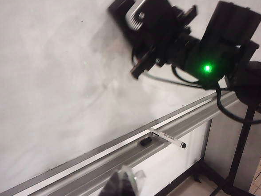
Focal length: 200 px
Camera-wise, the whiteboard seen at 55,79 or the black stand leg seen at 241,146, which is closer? the whiteboard
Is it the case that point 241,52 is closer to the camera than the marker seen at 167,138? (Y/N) Y
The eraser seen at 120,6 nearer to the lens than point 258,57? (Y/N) Y
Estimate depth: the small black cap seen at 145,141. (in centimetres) I'd say 57.7 centimetres.
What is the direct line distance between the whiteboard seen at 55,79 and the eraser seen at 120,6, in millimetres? About 173 millimetres.
